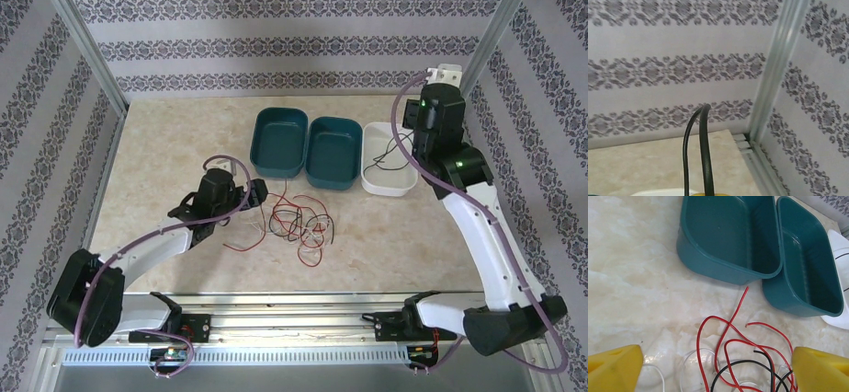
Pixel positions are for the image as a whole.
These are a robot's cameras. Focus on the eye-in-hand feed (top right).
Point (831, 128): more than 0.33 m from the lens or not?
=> yes
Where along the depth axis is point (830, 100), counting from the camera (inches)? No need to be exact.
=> 18
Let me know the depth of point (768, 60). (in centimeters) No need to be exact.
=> 60
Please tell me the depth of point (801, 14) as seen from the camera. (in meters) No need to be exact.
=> 0.51
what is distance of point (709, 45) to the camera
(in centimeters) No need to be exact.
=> 53
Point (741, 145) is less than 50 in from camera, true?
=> yes
